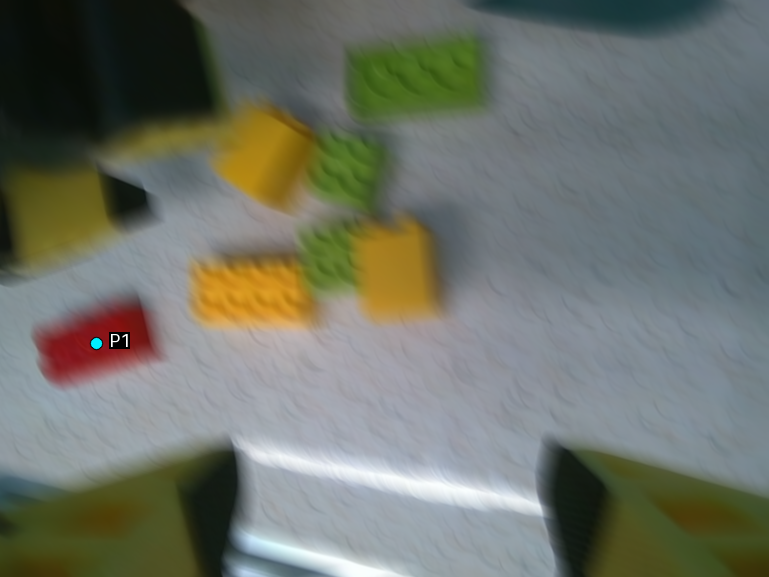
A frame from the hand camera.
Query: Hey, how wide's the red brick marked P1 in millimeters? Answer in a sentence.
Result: In reality, the red brick marked P1 is 32 mm wide.
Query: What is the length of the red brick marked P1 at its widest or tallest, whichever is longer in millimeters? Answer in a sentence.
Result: Physically, the red brick marked P1 is about 66 mm in length.
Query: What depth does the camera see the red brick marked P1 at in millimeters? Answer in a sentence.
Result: The red brick marked P1 is at a depth of 265 mm.
